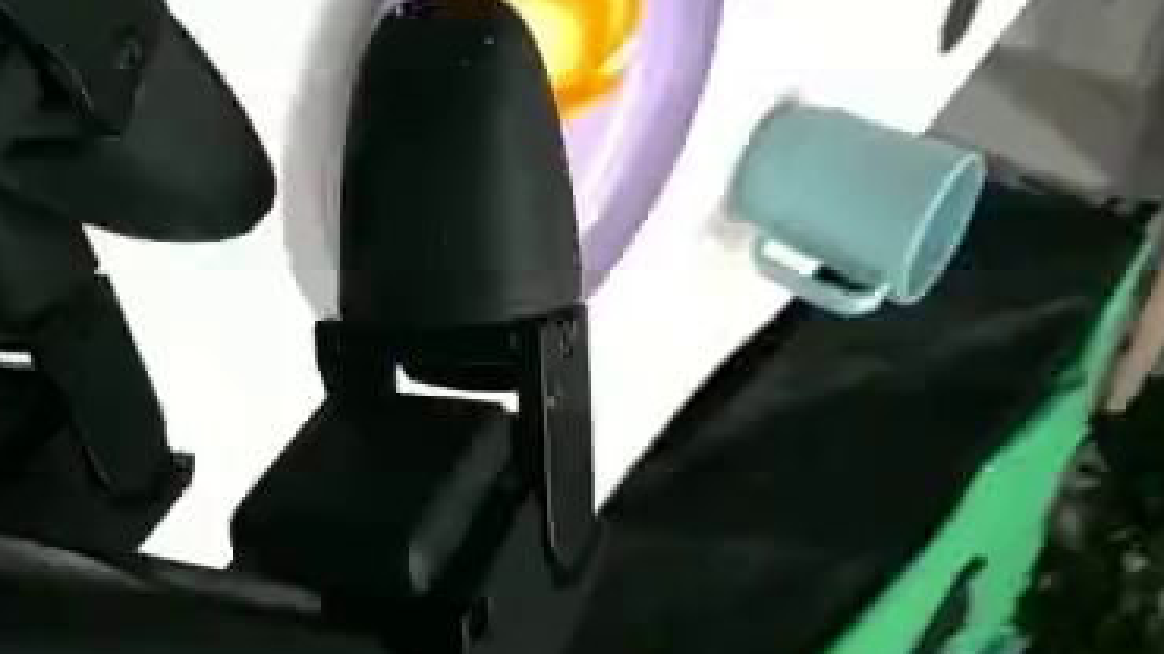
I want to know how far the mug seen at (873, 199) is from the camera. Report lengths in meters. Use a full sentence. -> The mug seen at (873, 199) has a depth from the camera of 0.562 m.
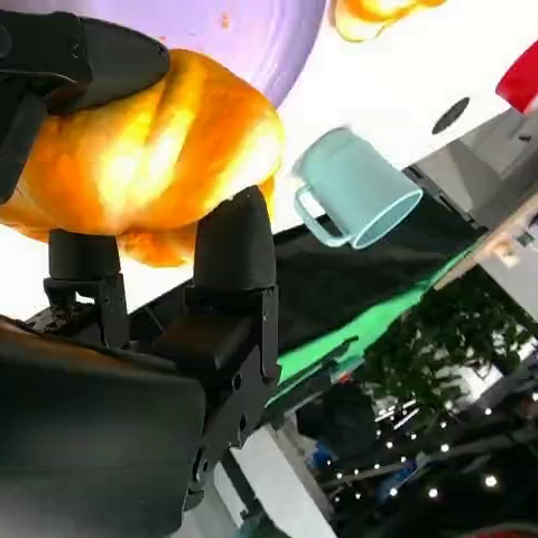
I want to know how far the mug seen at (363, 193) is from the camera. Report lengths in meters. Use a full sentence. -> The mug seen at (363, 193) has a depth from the camera of 0.380 m.
